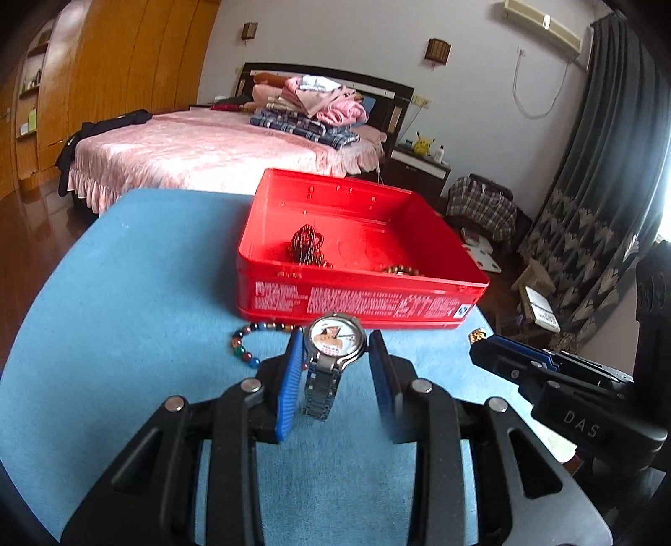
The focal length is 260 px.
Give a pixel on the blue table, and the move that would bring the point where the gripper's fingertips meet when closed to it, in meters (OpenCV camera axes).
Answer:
(126,294), offset (-0.206, -0.016, 0.060)

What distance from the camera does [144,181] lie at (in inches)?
22.04

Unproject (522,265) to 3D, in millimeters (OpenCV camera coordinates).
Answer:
(1567, -86, 1767)

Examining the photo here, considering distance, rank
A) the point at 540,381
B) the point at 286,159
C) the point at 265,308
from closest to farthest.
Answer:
1. the point at 540,381
2. the point at 265,308
3. the point at 286,159

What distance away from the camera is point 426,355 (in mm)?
233

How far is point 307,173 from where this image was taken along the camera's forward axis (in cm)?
35.2

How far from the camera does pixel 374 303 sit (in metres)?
0.219

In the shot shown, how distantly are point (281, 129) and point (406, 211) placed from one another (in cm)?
115.2

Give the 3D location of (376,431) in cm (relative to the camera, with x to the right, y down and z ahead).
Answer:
(2.9, 11.5, 16.4)

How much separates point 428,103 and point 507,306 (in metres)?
1.792

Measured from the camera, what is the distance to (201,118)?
1.351m

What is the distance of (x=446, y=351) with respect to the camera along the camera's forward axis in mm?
243

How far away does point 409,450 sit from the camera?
0.154 m

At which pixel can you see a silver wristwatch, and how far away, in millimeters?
(321, 391), 115 millimeters

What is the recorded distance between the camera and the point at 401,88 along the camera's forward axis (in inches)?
70.94

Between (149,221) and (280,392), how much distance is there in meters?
0.344

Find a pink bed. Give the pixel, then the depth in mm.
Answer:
(201, 156), 660 mm

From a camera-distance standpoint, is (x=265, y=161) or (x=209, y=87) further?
(x=209, y=87)

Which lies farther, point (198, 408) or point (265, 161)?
point (265, 161)

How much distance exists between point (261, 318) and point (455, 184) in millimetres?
2153

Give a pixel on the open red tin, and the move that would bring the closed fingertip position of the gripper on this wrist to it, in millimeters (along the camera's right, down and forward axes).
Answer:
(357,300), offset (17, -14, 83)
